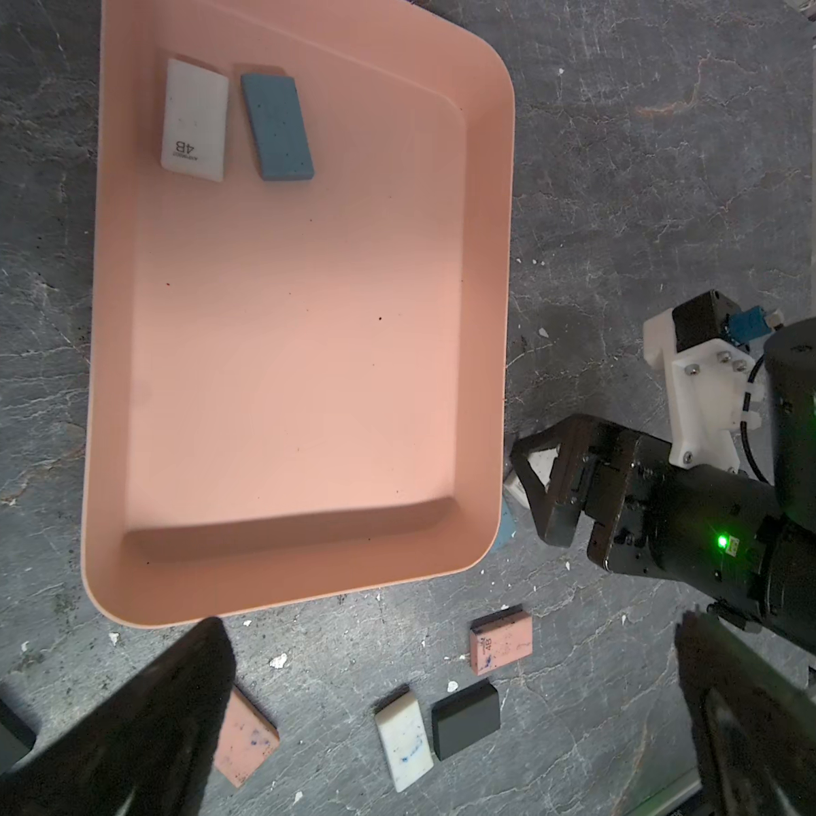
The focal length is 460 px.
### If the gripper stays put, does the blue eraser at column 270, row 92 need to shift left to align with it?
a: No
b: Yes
a: No

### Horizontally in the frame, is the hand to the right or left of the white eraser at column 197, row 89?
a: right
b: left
a: right

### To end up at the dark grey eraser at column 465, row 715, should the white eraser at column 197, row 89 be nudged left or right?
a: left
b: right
b: right

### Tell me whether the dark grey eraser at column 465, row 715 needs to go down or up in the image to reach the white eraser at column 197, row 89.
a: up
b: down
a: up

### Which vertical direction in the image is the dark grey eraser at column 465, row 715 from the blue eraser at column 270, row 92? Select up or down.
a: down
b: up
a: down

